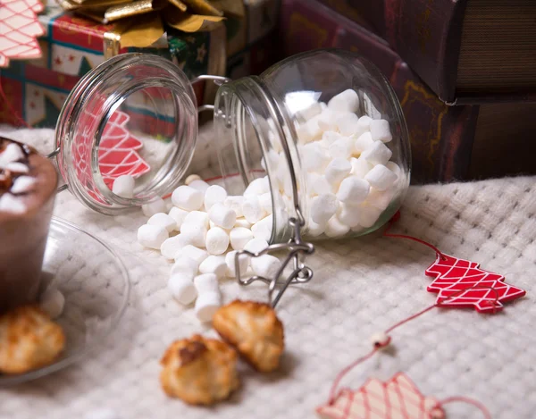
In this picture, how far from the camera is the metal wire clasp? Give it in centimetres.
Answer:
55.7
How far away from the viewer does the jar glass lid sit? Give it in centimetres.
Answer:
68.0
Checking: how far is the jar glass lid located at [126, 130] from the surface at [460, 220]? Give it in centimetres.
Answer:
22.6
What depth does the camera see the surface at [172, 72] at? Give it in centimetres.
Answer:
62.1
What's the as-the-crow-flies distance from the red felt tree ornament located at [464, 280] to the metal wire clasp located at [292, 255]? Give it in centimetres.
Answer:
9.9
